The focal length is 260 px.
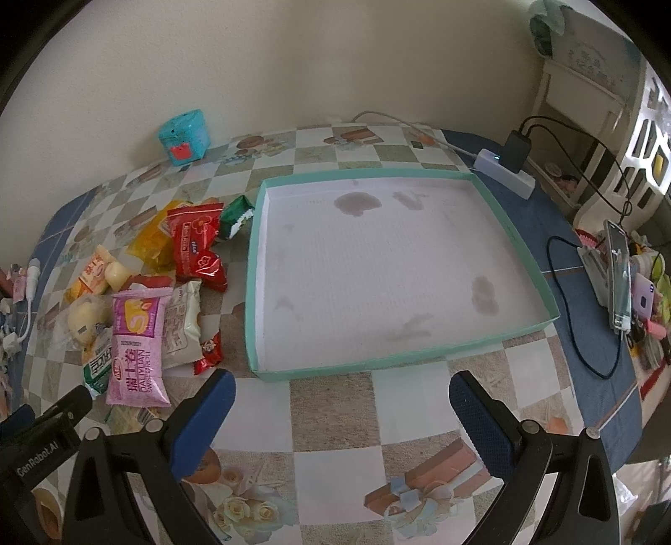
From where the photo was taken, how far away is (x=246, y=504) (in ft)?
0.458

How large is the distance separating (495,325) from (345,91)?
47.0cm

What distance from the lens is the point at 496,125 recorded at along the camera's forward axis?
1.416ft

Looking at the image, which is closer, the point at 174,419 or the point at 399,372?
the point at 174,419

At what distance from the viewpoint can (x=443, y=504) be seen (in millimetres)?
137

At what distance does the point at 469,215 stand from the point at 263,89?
42.2 centimetres

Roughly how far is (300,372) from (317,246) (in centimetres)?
13.7

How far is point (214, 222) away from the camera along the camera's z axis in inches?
8.14

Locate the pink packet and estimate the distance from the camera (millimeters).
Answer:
[136,340], 157 millimeters

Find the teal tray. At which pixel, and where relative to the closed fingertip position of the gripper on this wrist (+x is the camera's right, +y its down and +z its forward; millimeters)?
(260,260), offset (-80, -71, 117)

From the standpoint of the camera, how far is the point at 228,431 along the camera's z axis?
172mm

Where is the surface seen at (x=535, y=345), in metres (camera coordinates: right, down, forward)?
(0.203, 0.051, 0.207)

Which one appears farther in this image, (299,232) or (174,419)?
(299,232)

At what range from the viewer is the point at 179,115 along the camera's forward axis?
34.6 cm

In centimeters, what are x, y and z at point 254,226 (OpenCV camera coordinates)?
(-8.6, -7.0, 24.4)

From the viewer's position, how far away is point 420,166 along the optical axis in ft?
1.169

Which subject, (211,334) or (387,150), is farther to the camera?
(387,150)

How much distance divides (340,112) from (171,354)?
49.5cm

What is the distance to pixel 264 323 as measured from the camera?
0.218 m
